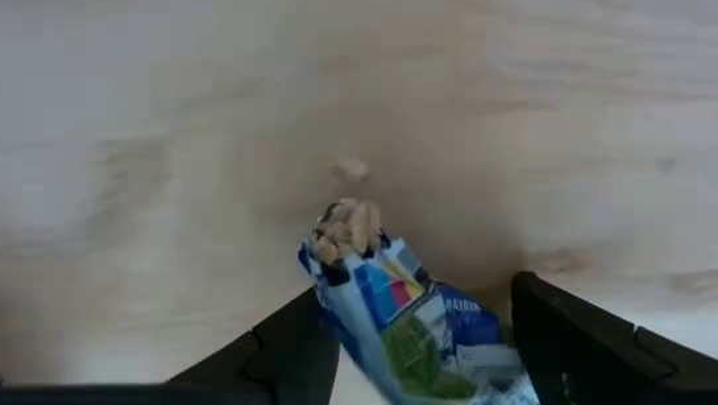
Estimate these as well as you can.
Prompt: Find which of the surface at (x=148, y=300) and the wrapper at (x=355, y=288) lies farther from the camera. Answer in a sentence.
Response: Between the wrapper at (x=355, y=288) and the surface at (x=148, y=300), the one that lies farther from the camera is the surface at (x=148, y=300).

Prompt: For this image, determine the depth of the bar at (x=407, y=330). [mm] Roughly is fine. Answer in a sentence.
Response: The estimated depth of the bar at (x=407, y=330) from the camera is 83 mm.

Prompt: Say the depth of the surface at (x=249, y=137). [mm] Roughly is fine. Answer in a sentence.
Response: Measured from the camera, the surface at (x=249, y=137) is 100 mm away.

